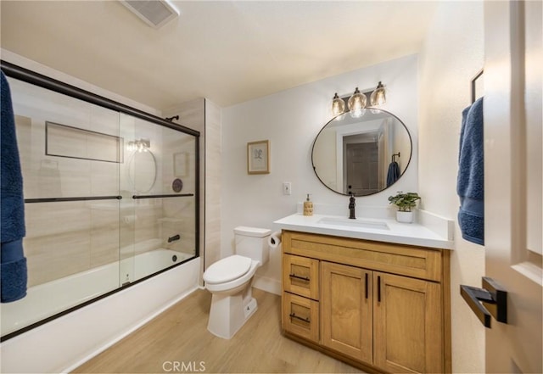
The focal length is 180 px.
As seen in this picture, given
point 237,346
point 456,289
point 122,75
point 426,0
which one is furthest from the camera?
point 122,75

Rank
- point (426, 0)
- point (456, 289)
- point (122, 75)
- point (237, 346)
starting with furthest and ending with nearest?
point (122, 75)
point (237, 346)
point (426, 0)
point (456, 289)

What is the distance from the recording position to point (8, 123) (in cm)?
72

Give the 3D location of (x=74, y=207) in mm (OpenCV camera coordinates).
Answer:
(-1858, 192, 1720)

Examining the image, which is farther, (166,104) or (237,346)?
(166,104)

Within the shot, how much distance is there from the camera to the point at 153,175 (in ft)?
7.09

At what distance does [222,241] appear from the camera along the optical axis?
2.34 m

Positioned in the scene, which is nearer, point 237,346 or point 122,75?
point 237,346

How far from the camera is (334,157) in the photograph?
5.62ft

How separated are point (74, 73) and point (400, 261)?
291 centimetres

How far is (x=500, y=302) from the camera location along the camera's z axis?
1.21ft

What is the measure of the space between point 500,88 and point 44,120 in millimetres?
2688

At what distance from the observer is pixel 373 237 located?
3.44 ft

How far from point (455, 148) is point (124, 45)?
7.17 ft

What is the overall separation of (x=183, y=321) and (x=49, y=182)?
164 centimetres

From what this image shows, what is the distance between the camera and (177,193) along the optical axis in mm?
2195

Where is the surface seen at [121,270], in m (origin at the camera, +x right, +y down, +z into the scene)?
(-1.35, 0.76, 1.65)

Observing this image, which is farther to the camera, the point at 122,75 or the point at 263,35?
the point at 122,75

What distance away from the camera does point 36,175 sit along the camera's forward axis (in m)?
1.49

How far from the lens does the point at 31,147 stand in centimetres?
149

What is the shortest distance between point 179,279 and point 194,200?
839 millimetres

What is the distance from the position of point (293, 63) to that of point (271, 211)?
1.41 metres

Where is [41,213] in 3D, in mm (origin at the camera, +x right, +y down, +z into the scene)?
(-1935, 222, 1540)
